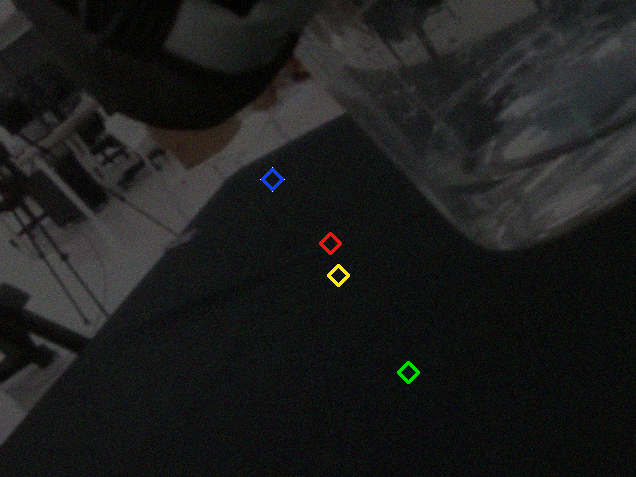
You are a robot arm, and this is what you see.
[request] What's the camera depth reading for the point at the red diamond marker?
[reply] It's 57.9 cm away.
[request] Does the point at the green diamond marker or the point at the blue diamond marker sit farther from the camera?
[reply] The point at the blue diamond marker is deeper.
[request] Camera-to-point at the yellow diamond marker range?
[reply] Somewhere near 52.0 cm.
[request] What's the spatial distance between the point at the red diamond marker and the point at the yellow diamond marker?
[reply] Approximately 6.3 cm.
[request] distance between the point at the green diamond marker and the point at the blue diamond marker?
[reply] approx 50.4 cm
